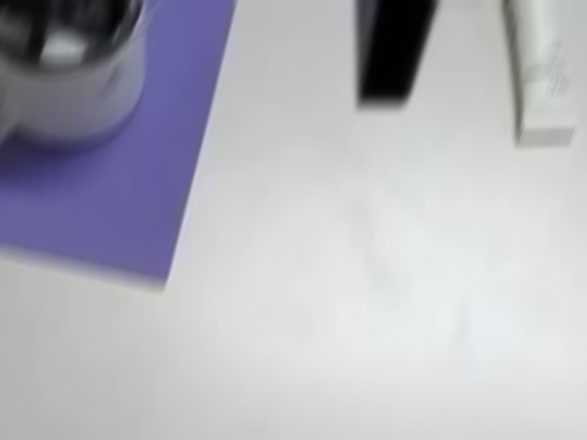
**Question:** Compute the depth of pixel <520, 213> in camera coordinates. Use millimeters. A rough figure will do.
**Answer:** 641 mm

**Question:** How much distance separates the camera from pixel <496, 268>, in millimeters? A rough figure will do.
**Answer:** 629 mm

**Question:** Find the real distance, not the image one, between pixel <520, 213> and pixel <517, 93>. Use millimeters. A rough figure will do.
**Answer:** 73 mm

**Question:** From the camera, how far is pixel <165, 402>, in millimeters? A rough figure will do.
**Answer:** 585 mm

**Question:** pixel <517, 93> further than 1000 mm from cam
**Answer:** no

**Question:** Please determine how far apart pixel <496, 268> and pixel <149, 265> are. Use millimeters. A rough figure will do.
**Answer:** 192 mm

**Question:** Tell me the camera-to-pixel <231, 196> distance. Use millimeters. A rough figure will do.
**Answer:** 623 mm

